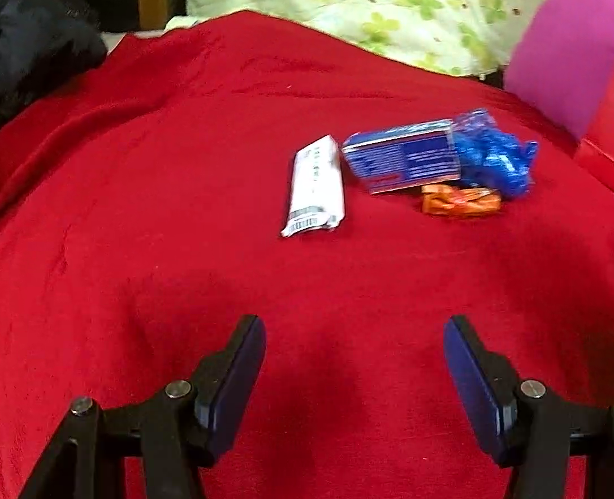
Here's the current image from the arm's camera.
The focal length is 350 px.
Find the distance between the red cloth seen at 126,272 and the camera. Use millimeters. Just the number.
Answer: 247
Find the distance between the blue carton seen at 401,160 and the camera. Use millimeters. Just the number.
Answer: 283
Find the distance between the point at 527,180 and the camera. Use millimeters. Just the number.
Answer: 276
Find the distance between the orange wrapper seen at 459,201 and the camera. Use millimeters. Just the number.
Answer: 283
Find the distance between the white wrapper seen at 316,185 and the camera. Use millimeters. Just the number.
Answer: 296
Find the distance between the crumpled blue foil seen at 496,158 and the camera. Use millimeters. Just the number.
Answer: 276
